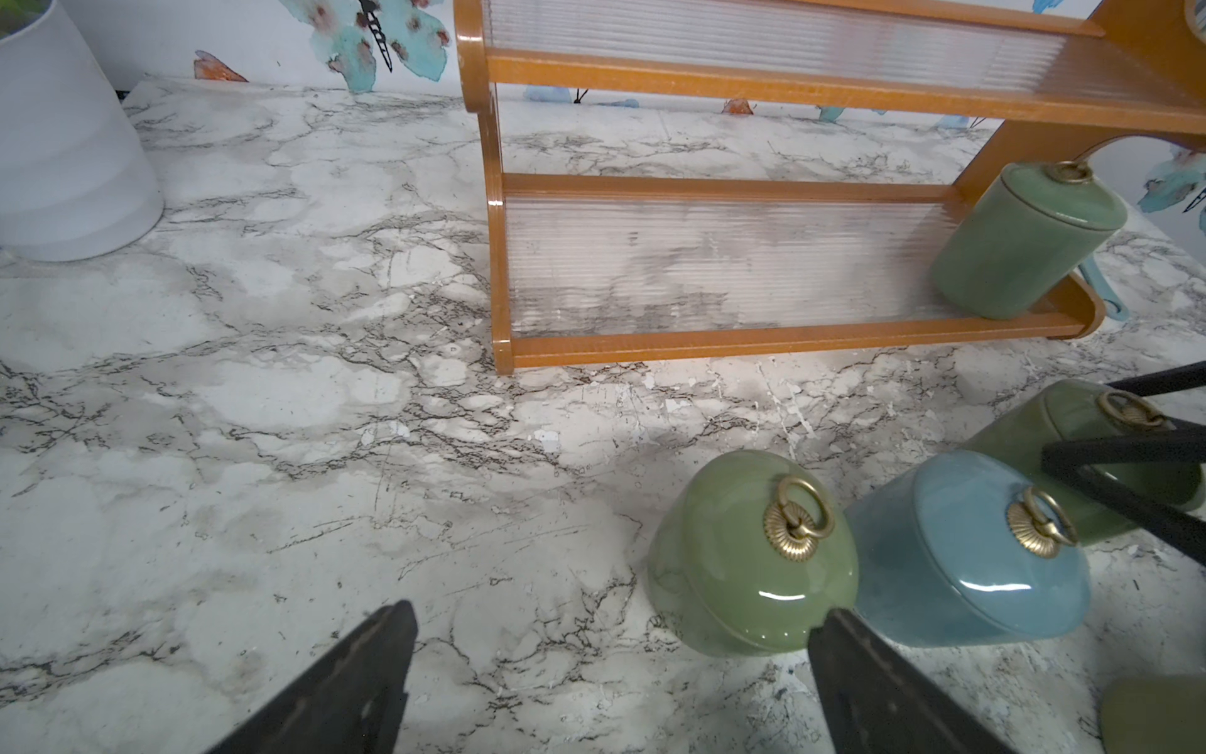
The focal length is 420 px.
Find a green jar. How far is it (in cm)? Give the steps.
Position in the image: (1044, 215)
Edge pixels: (984, 194), (1060, 279)
Apparent size = √((1060 − 984)² + (279 − 194)²) = 114 px
Physical size ≈ 7.9 cm
Distance from the camera = focal length × physical size ÷ apparent size = 420 × 7.9 ÷ 114 = 29.1 cm
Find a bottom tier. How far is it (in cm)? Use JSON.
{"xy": [651, 268], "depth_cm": 35.2}
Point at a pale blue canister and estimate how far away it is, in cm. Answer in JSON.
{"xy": [973, 567], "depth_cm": 17.2}
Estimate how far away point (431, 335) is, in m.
0.291
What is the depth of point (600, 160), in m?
0.429
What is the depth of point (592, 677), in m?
0.203
